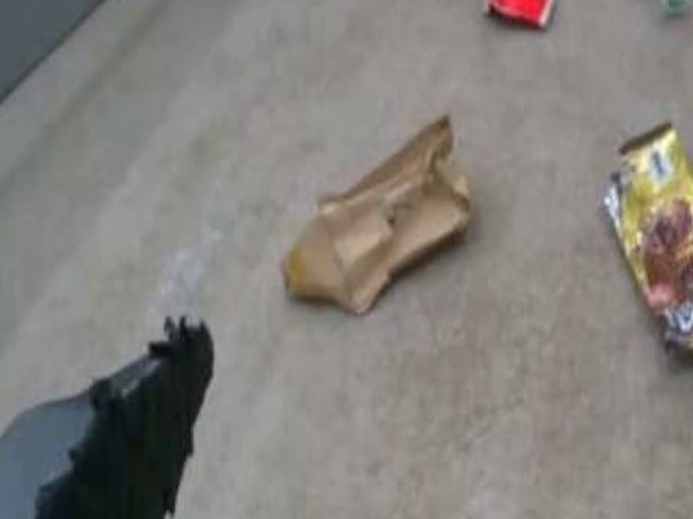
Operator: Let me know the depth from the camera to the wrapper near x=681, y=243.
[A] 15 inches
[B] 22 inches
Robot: B
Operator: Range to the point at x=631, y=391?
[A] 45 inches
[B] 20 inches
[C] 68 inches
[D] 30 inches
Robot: B
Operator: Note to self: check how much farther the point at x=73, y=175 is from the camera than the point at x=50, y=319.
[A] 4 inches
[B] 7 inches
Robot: B
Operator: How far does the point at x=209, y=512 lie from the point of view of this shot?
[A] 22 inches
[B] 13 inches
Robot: A
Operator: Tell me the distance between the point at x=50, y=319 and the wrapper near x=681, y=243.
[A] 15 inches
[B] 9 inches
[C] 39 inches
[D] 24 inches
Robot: D
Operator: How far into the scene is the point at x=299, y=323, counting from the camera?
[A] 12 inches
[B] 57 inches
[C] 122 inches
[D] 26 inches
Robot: D
